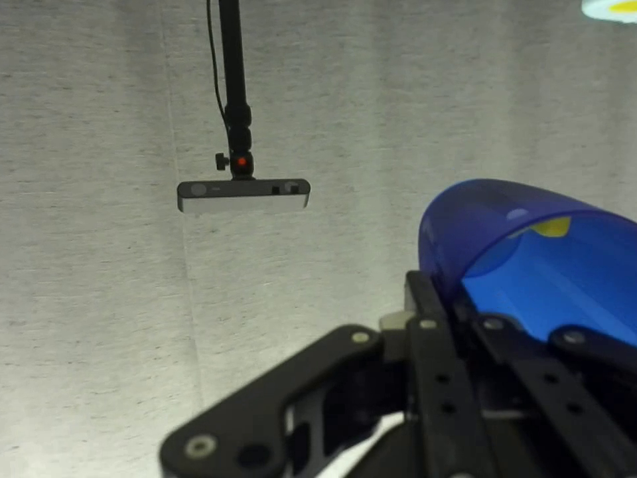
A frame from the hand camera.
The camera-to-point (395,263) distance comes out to one hundred twenty-three centimetres.
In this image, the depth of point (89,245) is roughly one hundred nine centimetres.
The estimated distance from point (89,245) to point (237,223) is thirty-two centimetres.
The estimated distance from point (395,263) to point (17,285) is eighty-five centimetres.
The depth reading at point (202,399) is one hundred nineteen centimetres.
